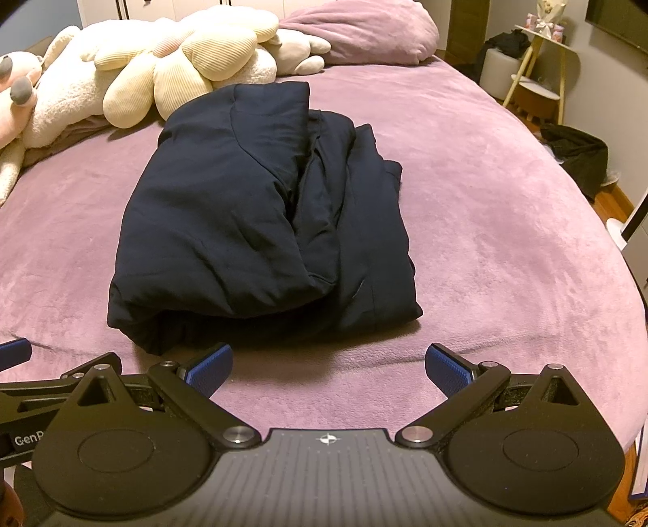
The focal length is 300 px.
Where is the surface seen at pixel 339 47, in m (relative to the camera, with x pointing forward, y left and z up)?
(0.715, -0.035, 0.688)

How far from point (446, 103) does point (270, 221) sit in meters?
0.595

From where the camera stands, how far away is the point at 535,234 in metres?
0.325

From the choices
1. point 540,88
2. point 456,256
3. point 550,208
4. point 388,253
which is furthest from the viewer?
point 540,88

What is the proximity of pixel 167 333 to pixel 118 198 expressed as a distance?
331mm

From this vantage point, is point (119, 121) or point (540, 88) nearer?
point (119, 121)

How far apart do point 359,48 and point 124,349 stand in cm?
93.9

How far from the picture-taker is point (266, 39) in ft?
1.921

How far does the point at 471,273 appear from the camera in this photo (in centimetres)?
29.6

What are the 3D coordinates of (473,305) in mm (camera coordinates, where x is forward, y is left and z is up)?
(272, -143, -28)

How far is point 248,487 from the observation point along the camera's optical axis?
0.043 m

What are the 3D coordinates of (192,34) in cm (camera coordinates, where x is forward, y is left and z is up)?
(50.0, 32.9, 59.0)

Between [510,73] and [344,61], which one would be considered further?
[510,73]

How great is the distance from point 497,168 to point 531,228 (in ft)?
0.453

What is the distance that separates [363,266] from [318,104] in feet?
1.540

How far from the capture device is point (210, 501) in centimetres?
3.8

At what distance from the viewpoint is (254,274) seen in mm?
202

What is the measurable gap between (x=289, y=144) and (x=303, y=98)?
3.05 inches

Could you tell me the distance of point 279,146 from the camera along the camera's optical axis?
0.257 metres

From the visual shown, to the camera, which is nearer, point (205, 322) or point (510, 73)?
point (205, 322)

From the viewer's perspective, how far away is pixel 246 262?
0.671 ft

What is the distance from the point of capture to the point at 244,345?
0.247 meters

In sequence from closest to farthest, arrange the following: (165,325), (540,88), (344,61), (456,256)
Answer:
(165,325), (456,256), (344,61), (540,88)
